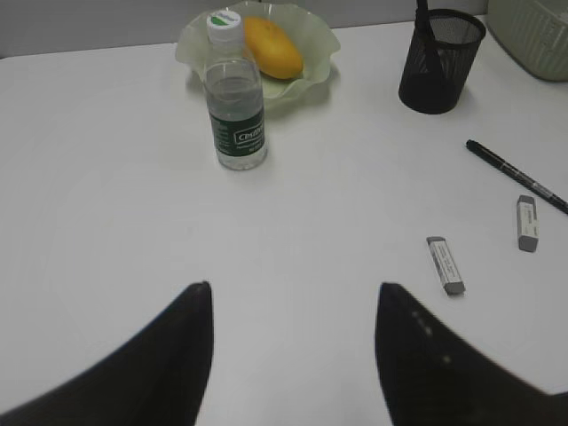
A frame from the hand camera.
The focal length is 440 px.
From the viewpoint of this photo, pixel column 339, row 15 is 27 inches away.
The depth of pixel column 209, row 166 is 20 inches.
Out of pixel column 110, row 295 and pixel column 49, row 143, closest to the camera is pixel column 110, row 295.
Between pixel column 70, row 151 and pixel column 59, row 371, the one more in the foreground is pixel column 59, row 371.
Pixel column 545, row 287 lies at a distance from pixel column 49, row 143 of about 22 inches.
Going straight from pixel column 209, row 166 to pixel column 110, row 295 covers 7 inches.
